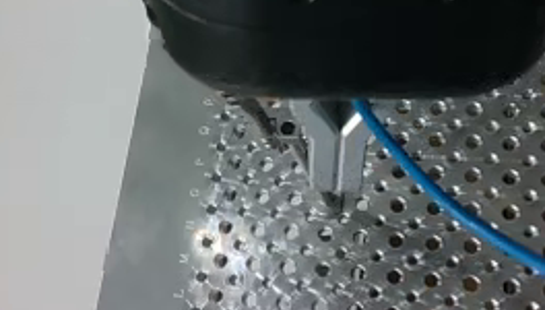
**Estimate the distance that separates the point at [446, 288] and the point at [351, 271]. Answer in cm.**
5.2

**Let me know the depth of the point at [170, 255]. Answer in cm.**
37.9

**distance from camera to the point at [521, 104], in cm?**
35.8

**What's the additional depth of the point at [50, 211] compared with the point at [351, 271], in cm?**
6.1

**distance camera the point at [446, 288]
Answer in cm.**
33.8

**Any idea how far the point at [170, 255] is from the point at [521, 104], in cm?**
22.4

